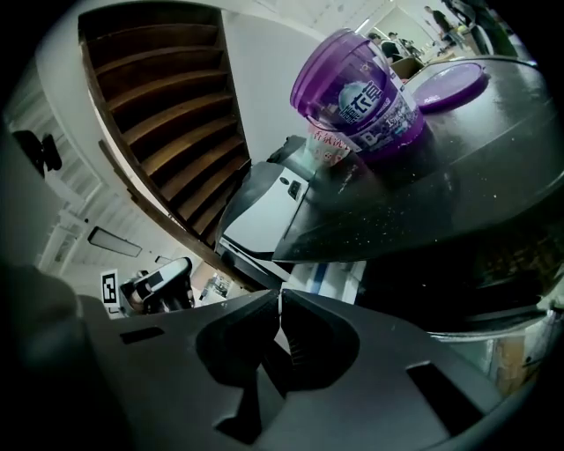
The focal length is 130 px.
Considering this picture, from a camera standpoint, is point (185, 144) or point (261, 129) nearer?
point (185, 144)

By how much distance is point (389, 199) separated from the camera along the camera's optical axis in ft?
0.382

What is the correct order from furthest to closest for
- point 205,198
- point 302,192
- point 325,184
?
1. point 205,198
2. point 302,192
3. point 325,184

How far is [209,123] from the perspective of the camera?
1081 millimetres

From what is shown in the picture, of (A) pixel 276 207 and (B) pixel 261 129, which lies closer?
(A) pixel 276 207

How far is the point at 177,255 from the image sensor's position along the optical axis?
3522 millimetres

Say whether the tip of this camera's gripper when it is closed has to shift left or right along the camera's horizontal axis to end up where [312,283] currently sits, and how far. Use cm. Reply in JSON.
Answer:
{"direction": "right", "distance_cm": 6.6}

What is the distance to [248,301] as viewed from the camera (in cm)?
8.1

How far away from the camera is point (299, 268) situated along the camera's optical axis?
296 millimetres

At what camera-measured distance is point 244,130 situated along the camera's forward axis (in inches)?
56.23

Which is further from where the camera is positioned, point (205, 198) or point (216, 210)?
point (216, 210)

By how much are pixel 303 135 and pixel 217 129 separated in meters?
0.911

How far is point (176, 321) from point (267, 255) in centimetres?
58.7

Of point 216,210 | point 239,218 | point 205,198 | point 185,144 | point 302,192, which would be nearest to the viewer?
point 239,218

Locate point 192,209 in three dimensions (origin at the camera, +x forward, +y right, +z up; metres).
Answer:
(1.220, -0.906, 0.163)

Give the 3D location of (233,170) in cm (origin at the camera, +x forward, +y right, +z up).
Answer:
(159.5, -60.2, 70.6)

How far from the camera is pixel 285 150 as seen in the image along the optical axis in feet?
3.317

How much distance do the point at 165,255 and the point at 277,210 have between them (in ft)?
14.210

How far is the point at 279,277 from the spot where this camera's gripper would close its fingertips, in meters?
0.647

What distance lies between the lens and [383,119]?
114 millimetres

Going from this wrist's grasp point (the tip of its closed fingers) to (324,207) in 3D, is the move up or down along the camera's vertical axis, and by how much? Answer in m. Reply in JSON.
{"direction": "up", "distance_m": 0.087}

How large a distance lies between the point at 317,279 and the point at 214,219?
1627 mm

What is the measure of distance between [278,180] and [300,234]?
0.426m

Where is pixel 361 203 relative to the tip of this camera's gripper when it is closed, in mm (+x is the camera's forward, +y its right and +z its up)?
(50, 113, 82)

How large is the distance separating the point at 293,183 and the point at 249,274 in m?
0.654

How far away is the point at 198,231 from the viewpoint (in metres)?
1.377

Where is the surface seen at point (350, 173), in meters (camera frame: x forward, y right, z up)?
(0.233, 0.136, 0.100)
